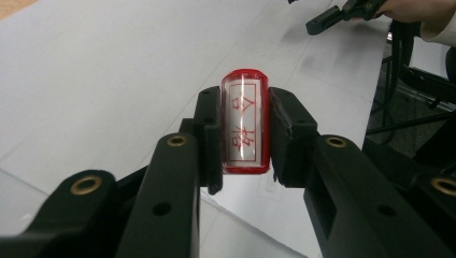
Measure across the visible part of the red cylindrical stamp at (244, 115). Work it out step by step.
Real size ≈ 4.6 cm
Edges: (244, 69), (246, 173)
Apparent size = √((246 − 244)² + (173 − 69)²) = 104 px
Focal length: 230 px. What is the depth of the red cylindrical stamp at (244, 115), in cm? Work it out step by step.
Distance = focal length × real size ÷ apparent size = 230 × 4.6 ÷ 104 = 10.2 cm
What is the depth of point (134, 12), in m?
0.352
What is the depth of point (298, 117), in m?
0.086
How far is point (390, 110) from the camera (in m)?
1.131
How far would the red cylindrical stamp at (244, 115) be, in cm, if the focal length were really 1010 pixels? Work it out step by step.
Distance = focal length × real size ÷ apparent size = 1010 × 4.6 ÷ 104 = 44.7 cm
